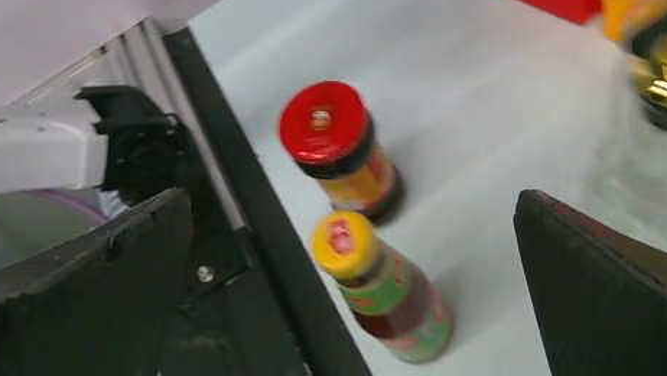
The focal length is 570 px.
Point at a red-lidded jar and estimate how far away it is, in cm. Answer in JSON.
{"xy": [325, 125], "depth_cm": 38.8}
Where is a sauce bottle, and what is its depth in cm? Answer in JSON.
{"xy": [399, 307], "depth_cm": 32.7}
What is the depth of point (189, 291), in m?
0.50
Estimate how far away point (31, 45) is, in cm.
70.2
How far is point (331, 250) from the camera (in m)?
0.28
